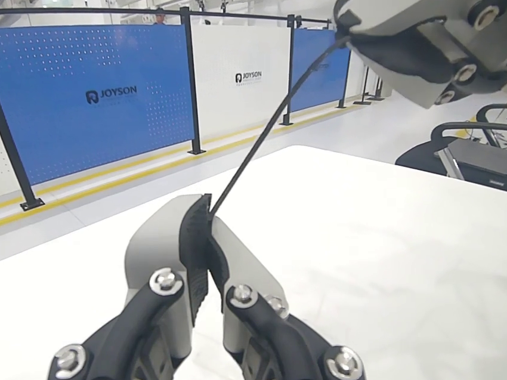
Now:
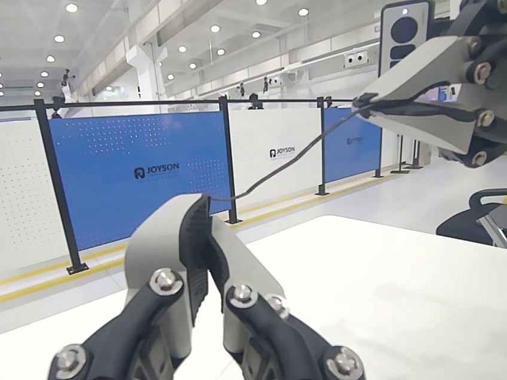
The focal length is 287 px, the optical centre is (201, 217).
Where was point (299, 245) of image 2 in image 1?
[265, 175]
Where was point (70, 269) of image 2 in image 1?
[24, 205]
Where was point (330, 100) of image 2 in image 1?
[300, 19]
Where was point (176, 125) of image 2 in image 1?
[131, 40]
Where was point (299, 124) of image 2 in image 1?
[267, 46]
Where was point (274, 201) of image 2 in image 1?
[238, 131]
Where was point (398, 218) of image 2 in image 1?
[356, 149]
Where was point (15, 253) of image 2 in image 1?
out of view
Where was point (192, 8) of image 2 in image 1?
out of view
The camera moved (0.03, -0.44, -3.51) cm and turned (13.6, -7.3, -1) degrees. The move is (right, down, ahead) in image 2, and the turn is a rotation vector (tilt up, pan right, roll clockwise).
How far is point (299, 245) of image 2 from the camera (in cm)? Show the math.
Match in image 1: (265, 175)
Lens distortion: small
Corrected for the turn = (265, 175) rotated by (-13.6, 7.3, 1) degrees = (305, 245)
Disparity in x = 305 − 299 = 6 px, too small to triangulate
Depth by eye ≈ 60.6 cm
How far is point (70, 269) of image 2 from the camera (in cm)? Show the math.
Match in image 1: (24, 205)
Lens distortion: too large to triangulate
Depth by eye ≈ 205.9 cm
